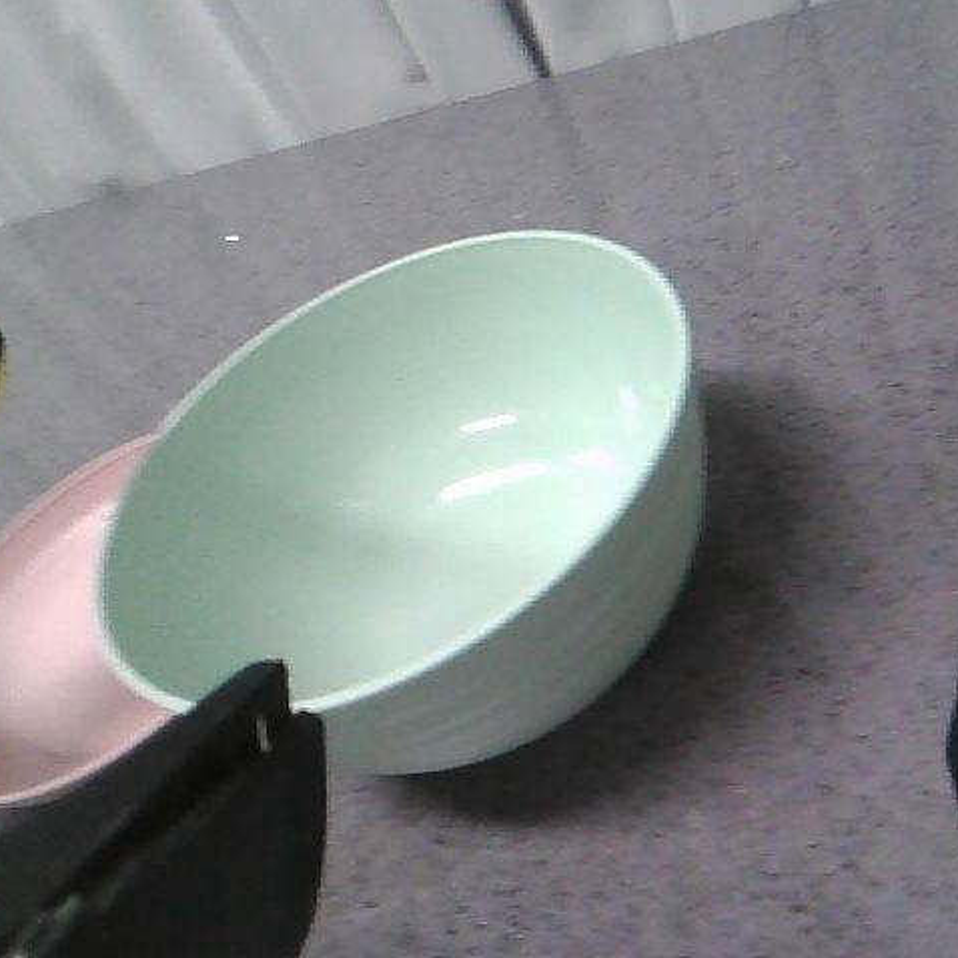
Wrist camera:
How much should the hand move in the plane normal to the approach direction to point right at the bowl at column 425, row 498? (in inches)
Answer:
3.1 inches to the left, then 3.2 inches down
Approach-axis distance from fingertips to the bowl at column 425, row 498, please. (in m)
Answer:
about 0.261 meters
